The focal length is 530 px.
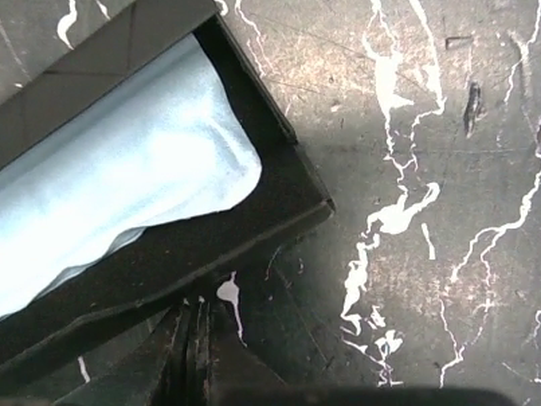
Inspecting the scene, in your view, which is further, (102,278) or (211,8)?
(102,278)

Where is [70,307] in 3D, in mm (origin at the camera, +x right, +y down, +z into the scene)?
(-64, 33, 163)

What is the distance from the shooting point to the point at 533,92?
157mm

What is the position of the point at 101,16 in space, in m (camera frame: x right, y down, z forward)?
(-0.052, -0.057, 0.163)

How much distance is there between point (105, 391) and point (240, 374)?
0.023 meters

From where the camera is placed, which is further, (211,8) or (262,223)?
(262,223)

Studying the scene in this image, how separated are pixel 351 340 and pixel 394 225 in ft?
0.128

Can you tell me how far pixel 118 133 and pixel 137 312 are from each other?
55 mm

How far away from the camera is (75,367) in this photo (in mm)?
175

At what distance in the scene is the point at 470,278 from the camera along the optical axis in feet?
0.537

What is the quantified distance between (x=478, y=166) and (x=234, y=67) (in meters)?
0.076

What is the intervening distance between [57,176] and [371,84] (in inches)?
3.81

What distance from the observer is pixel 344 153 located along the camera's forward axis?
0.162 metres

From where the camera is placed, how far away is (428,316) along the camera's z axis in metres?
0.166

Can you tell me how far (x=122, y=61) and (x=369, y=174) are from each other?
7.7 centimetres

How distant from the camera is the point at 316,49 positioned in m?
0.160

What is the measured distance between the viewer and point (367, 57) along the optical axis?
15.9cm

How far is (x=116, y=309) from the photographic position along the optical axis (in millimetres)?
160

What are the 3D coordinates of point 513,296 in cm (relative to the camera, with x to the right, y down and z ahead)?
(7.3, 2.8, 16.3)

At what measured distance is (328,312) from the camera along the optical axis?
16.8 cm

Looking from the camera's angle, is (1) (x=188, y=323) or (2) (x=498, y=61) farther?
(2) (x=498, y=61)
